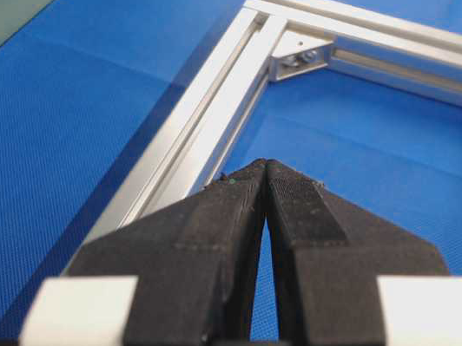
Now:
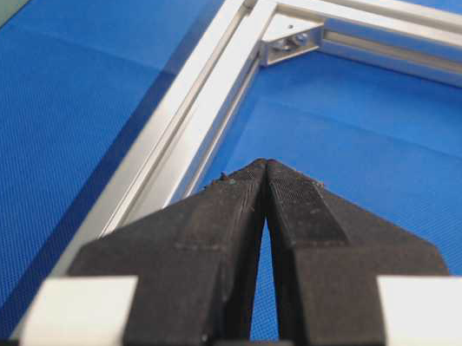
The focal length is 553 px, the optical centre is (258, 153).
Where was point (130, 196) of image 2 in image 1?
[137, 206]
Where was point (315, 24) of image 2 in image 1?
[325, 42]
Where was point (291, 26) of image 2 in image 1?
[301, 43]
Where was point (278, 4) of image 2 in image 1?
[288, 21]
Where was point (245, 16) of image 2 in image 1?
[255, 32]
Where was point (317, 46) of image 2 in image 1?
[326, 63]
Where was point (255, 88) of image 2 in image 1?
[263, 103]
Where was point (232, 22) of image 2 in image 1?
[242, 38]
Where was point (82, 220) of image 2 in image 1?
[88, 229]
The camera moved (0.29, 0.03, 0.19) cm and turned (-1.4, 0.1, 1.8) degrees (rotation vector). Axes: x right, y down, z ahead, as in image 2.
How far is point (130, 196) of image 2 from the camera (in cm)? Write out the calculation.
In image 1: (137, 206)
Lens distortion: small
Corrected for the turn = (137, 206) rotated by (1.4, -0.1, -1.8) degrees = (138, 196)
Disparity in x = 138 - 130 = 8 px, too small to triangulate
Depth by eye: about 24.6 cm
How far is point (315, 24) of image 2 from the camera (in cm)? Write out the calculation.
In image 1: (325, 42)
Lens distortion: small
Corrected for the turn = (325, 42) rotated by (1.4, -0.1, -1.8) degrees = (321, 26)
Disparity in x = 321 - 315 = 6 px, too small to triangulate
Depth by eye: about 33.1 cm
